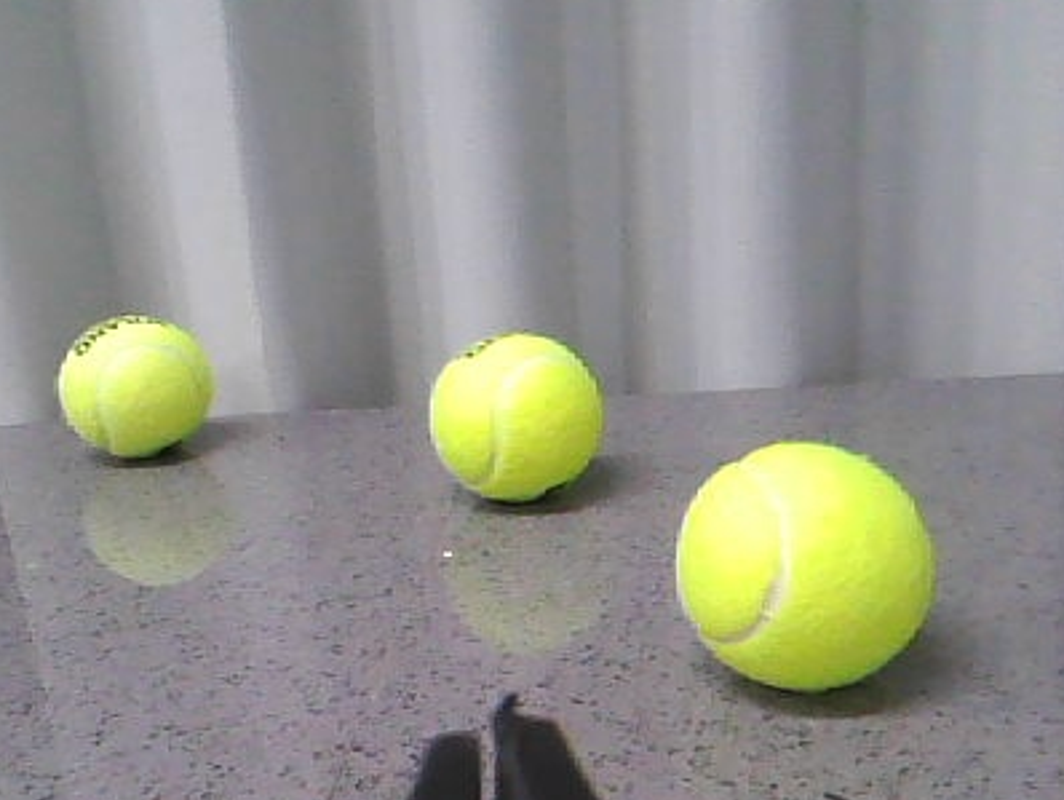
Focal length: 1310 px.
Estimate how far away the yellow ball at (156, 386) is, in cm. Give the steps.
Real size ≈ 6.9 cm
Endpoints: (60, 386), (212, 386)
Apparent size = 212 − 60 = 152 px
Depth = focal length × real size / apparent size = 1310 × 6.9 / 152 = 59.5 cm
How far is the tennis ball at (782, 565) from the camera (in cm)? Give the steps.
Real size ≈ 6.6 cm
Endpoints: (677, 565), (934, 565)
Apparent size = 934 − 677 = 257 px
Depth = focal length × real size / apparent size = 1310 × 6.6 / 257 = 33.6 cm
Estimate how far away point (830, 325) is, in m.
0.674
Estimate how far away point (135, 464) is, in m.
0.629
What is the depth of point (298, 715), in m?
0.371
